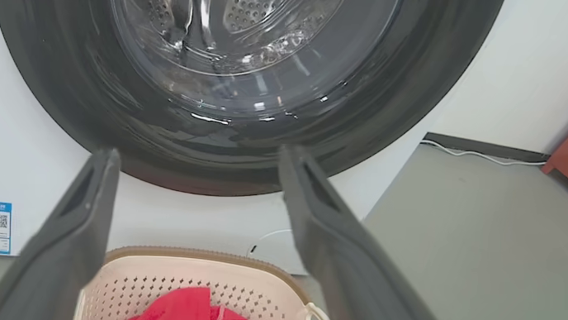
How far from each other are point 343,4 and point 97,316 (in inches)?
18.47

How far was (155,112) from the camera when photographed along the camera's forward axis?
421 millimetres

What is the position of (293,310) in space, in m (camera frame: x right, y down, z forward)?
(0.009, 0.190, 0.553)

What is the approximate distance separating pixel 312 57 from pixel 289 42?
0.033 m

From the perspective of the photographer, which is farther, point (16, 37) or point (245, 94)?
point (245, 94)

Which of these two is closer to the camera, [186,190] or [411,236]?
[186,190]

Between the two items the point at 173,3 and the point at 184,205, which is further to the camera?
the point at 184,205

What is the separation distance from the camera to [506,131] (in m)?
1.320

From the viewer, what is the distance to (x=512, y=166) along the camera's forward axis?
1.424 metres

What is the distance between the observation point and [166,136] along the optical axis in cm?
43.7

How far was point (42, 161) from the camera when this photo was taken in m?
0.432

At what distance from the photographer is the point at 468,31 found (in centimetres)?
44.2

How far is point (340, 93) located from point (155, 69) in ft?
0.712

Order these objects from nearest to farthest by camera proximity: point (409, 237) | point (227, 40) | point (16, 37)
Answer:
point (16, 37) → point (227, 40) → point (409, 237)

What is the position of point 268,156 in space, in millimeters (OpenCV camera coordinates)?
(-19, -4, 484)

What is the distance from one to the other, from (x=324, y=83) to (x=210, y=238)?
0.289m

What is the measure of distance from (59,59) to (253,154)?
0.240 m

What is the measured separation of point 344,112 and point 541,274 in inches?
32.07

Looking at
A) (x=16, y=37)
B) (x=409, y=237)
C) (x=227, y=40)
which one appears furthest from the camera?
(x=409, y=237)

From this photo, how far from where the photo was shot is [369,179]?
616 mm

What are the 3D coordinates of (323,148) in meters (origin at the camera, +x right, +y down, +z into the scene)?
(0.045, -0.015, 0.497)

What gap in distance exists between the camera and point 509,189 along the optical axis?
51.17 inches

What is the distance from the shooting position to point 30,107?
0.382 meters
